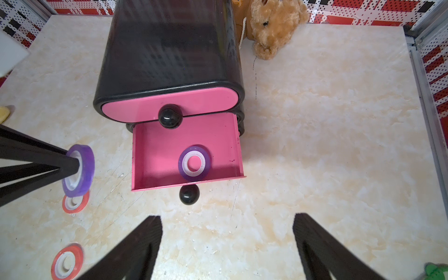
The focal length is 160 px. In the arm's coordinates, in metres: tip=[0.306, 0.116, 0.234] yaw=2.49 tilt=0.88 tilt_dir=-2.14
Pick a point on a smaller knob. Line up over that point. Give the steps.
Smaller knob: pixel (170, 117)
Going straight down, the gripper lands at: (236, 216)
Gap right in the picture ~ -0.075 m
Gap up in the picture ~ 0.108 m
Picture right, in the arm's axes = (cos(yaw), sin(yaw)) = (cos(2.49), sin(2.49)) = (-0.795, 0.606)
Picture up, in the arm's axes = (-sin(yaw), cos(yaw)) = (-0.606, -0.795)
Move = gap right * picture right + gap up * picture up = -0.075 * (-0.795, 0.606) + 0.108 * (-0.606, -0.795) = (-0.006, -0.131) m
Goal = tip + move = (0.306, 0.116) + (-0.006, -0.131) = (0.300, -0.015) m
Length of the move = sqrt((-0.006)**2 + (-0.131)**2) = 0.131 m
Already lined up (within 0.02 m)? 0.131 >= 0.02, so no
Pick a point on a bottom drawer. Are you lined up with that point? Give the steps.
Bottom drawer: pixel (207, 131)
Going straight down, the gripper lands at: (236, 216)
Gap right in the picture ~ -0.046 m
Gap up in the picture ~ 0.130 m
Picture right, in the arm's axes = (cos(yaw), sin(yaw)) = (cos(2.49), sin(2.49)) = (-0.795, 0.606)
Picture up, in the arm's axes = (-sin(yaw), cos(yaw)) = (-0.606, -0.795)
Move = gap right * picture right + gap up * picture up = -0.046 * (-0.795, 0.606) + 0.130 * (-0.606, -0.795) = (-0.042, -0.131) m
Goal = tip + move = (0.306, 0.116) + (-0.042, -0.131) = (0.264, -0.015) m
Length of the move = sqrt((-0.042)**2 + (-0.131)**2) = 0.138 m
Lined up (within 0.02 m)? 0.138 >= 0.02, so no
